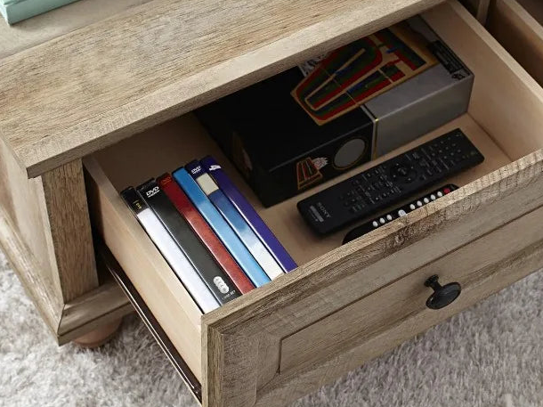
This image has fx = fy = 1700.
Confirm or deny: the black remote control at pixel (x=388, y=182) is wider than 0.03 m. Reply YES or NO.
YES.
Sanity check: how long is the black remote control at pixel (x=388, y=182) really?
0.19 m.
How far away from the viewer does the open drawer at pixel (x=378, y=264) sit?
1.59 m.
